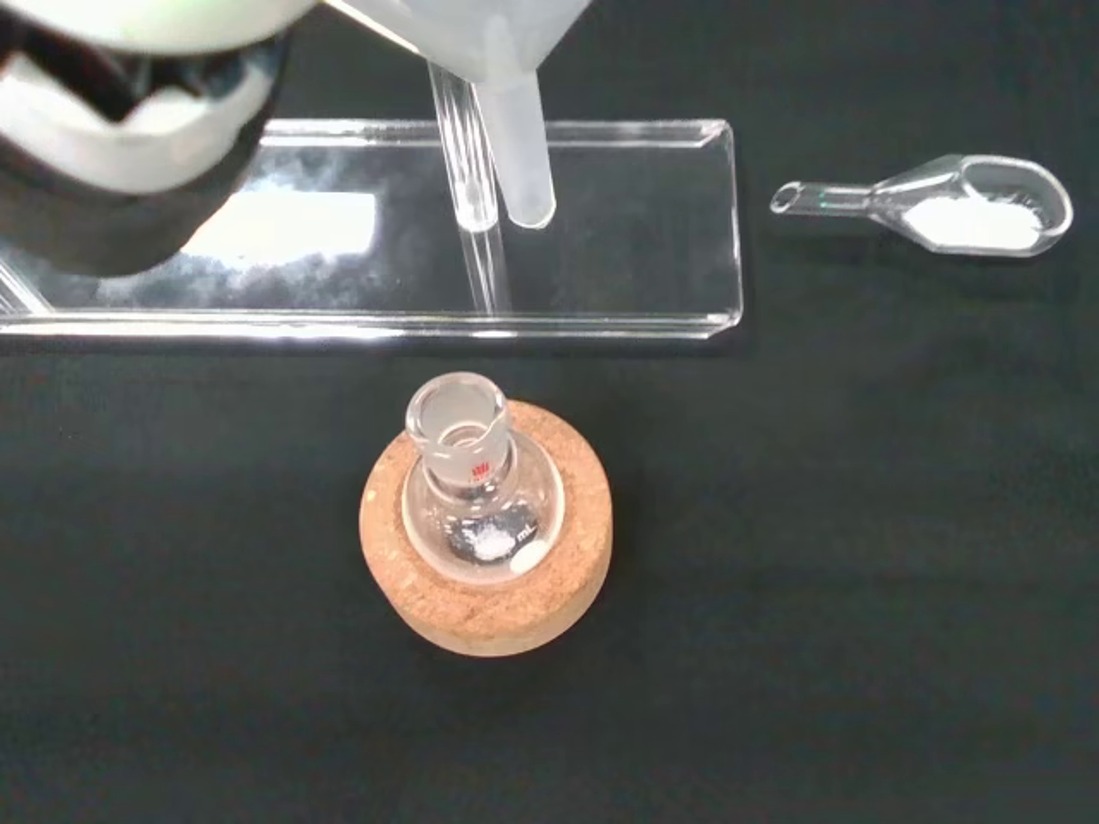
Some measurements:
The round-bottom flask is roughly 47 millimetres across.
